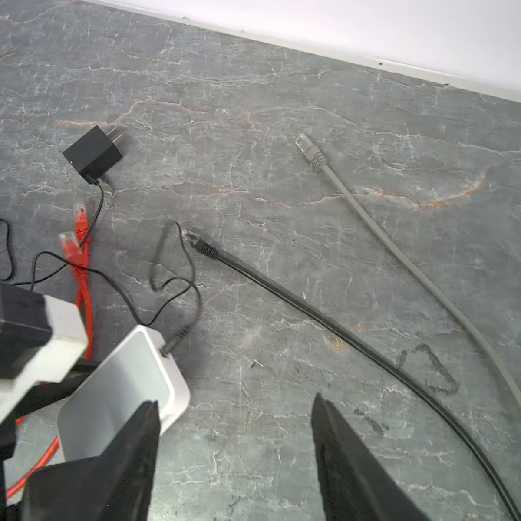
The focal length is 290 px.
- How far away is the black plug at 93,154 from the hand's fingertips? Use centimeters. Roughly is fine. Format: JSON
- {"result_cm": 31}
